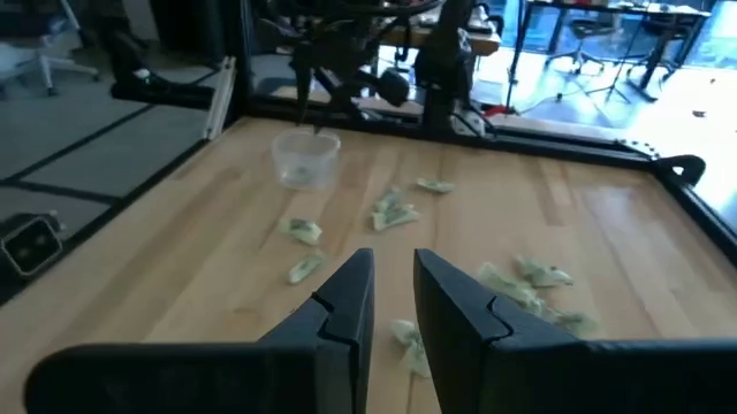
Query: tool tip to the pale green sachet located at (303,229), distance please
No need to be exact. Spell it out.
Result: thirty-three centimetres
